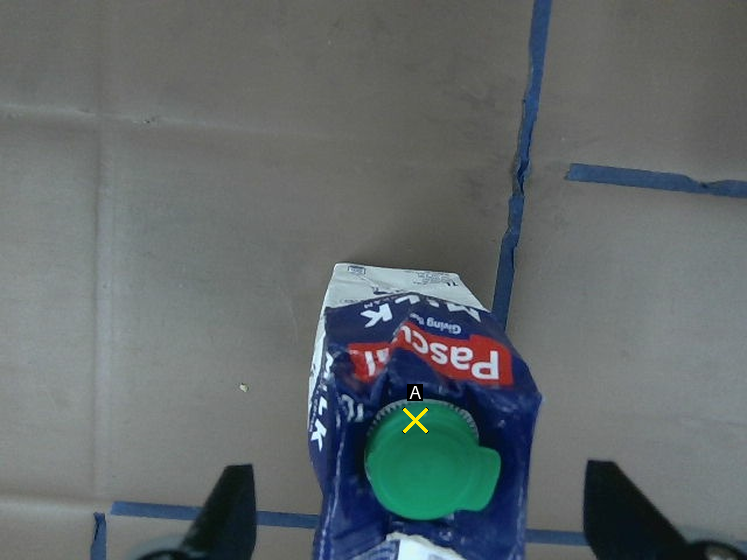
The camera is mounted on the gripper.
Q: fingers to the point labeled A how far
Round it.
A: 3 centimeters.
